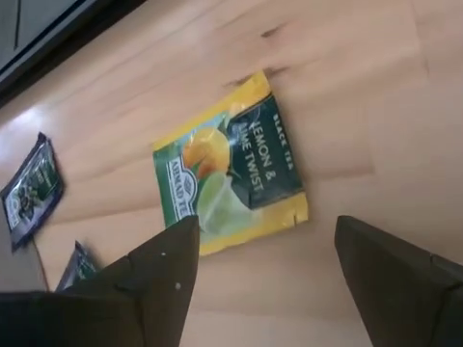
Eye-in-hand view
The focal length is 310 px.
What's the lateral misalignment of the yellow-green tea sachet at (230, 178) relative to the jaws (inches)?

0.6in to the left.

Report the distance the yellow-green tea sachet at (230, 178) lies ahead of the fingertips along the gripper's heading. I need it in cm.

About 3.4cm.

